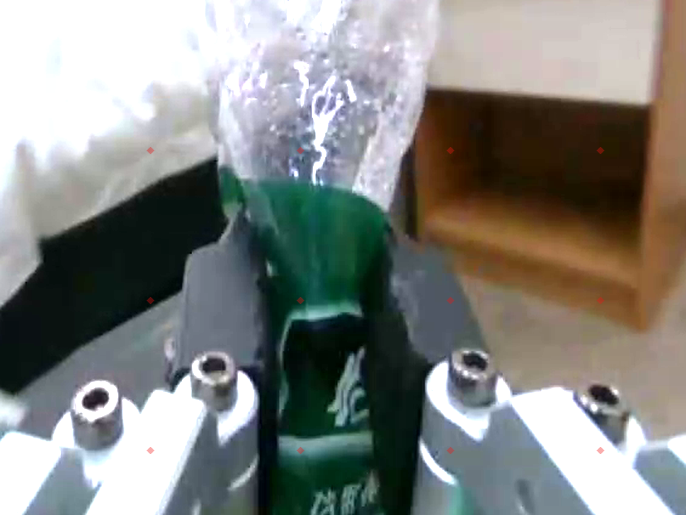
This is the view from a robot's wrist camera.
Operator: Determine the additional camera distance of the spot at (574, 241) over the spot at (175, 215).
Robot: 301 millimetres
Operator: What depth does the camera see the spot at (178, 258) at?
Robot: 804 millimetres
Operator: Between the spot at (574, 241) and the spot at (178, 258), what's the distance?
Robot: 684 millimetres
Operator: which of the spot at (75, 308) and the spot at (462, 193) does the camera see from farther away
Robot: The spot at (462, 193)
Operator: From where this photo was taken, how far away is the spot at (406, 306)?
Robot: 104 millimetres
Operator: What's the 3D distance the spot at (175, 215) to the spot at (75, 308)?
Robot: 164 millimetres
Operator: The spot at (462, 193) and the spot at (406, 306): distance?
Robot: 1196 millimetres
